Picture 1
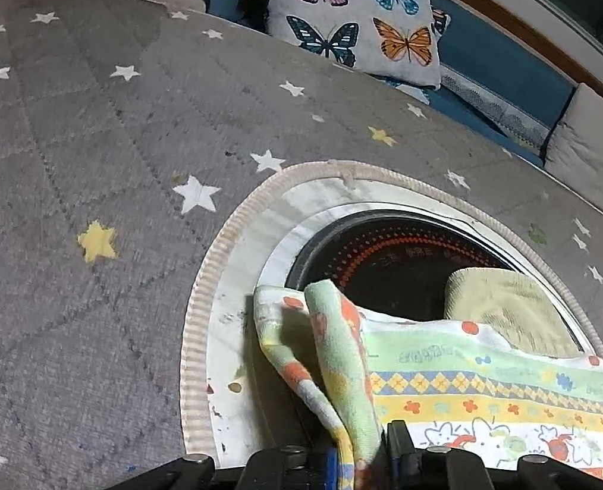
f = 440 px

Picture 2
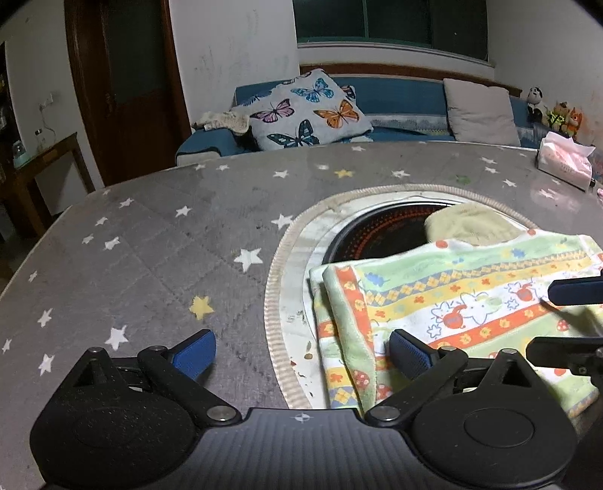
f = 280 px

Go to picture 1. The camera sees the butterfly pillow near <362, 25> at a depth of 1.250 m.
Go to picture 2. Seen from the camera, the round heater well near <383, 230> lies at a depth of 0.255 m.
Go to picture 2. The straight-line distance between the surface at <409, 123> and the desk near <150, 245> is 1.775 m.
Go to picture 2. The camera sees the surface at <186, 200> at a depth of 0.332 m.
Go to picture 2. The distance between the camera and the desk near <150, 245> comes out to 0.264 m.
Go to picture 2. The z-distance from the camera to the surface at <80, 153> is 1.532 m.
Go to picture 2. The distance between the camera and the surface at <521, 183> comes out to 0.319 m.
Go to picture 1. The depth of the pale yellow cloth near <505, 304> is 0.245 m.
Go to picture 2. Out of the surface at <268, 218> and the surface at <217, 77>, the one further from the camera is the surface at <217, 77>.
